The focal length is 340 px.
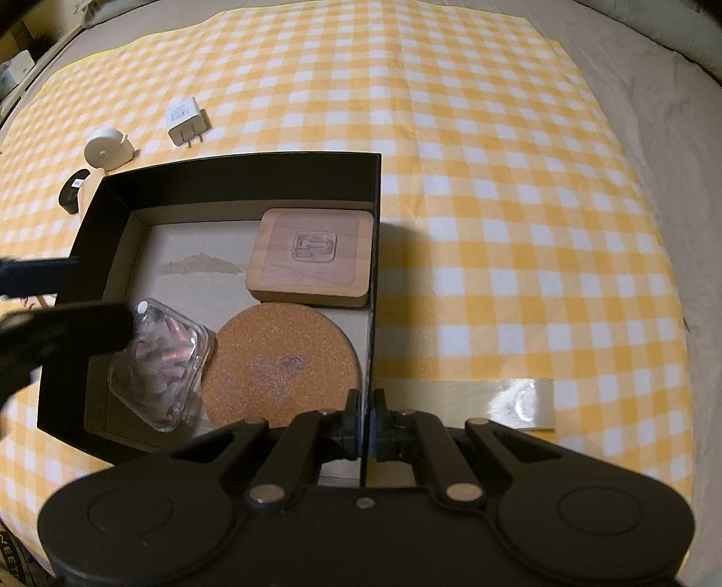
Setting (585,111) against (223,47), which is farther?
(223,47)

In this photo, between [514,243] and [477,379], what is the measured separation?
0.104 m

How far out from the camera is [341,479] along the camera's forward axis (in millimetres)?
171

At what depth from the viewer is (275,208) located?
0.213 meters

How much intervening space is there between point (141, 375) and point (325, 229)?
6.26 inches

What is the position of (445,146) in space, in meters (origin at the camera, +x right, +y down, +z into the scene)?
(0.063, -0.140, 0.253)

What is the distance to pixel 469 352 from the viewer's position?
0.665 ft

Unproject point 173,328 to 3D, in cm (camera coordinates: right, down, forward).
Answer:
(-13.1, 1.0, 19.7)

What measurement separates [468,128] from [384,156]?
90 millimetres

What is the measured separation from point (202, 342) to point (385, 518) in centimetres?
18.3

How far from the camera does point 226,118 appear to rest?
268 millimetres

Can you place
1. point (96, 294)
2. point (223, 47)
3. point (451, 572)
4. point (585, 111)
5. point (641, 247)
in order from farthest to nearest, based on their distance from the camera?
point (223, 47)
point (585, 111)
point (641, 247)
point (96, 294)
point (451, 572)

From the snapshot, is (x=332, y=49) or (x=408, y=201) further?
(x=332, y=49)

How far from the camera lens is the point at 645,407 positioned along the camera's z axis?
0.186 metres

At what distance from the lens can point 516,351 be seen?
203mm

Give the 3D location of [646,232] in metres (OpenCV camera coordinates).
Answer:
(0.257, -0.075, 0.227)

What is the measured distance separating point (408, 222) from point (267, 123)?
0.541 ft

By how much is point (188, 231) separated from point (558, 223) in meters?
0.289

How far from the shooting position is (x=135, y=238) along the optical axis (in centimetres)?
21.4

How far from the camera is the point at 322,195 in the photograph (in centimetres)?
20.2

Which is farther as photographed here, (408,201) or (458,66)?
(458,66)

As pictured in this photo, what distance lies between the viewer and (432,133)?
258 mm

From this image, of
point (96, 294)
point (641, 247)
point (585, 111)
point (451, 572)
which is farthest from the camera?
point (585, 111)
